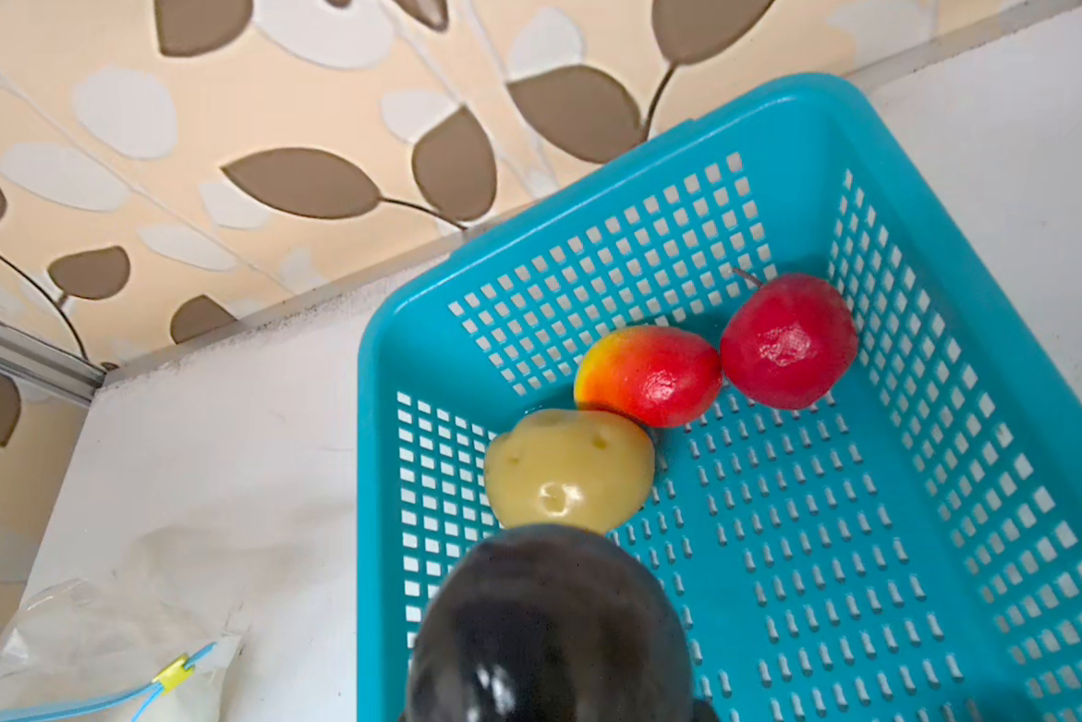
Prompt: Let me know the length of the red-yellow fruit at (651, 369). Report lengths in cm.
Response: 7.2 centimetres.

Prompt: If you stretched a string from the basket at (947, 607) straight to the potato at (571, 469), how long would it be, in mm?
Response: 169 millimetres.

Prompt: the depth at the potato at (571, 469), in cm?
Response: 30.9 centimetres.

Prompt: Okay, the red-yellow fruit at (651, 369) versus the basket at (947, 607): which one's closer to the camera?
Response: The basket.

